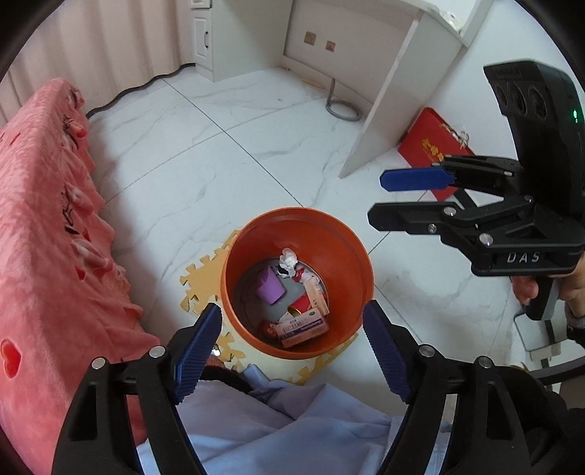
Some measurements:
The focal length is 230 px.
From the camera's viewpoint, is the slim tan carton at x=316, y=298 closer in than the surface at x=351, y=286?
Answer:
No
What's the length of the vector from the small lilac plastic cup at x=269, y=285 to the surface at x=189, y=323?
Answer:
27.0cm
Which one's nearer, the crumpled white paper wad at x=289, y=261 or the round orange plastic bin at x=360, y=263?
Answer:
The round orange plastic bin
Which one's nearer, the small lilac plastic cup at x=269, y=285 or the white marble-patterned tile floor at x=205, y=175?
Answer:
The small lilac plastic cup
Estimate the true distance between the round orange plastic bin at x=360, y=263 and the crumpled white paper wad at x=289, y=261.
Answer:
21.5cm
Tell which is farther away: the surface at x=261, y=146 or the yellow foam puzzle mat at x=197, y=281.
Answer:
The surface at x=261, y=146
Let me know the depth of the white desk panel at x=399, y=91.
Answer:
50.4cm
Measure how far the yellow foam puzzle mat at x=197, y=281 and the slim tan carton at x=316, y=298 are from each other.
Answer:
31.5cm
